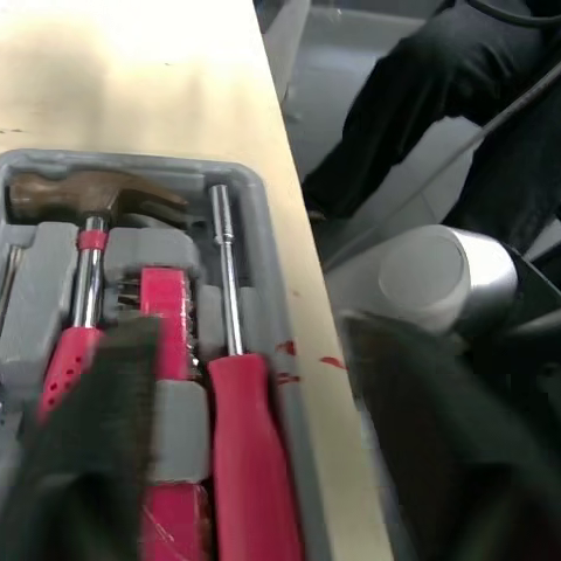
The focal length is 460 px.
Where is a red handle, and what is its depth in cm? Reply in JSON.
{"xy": [256, 517], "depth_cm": 12.6}
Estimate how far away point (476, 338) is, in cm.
28.9
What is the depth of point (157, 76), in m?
0.280
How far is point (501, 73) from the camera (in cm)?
83.4
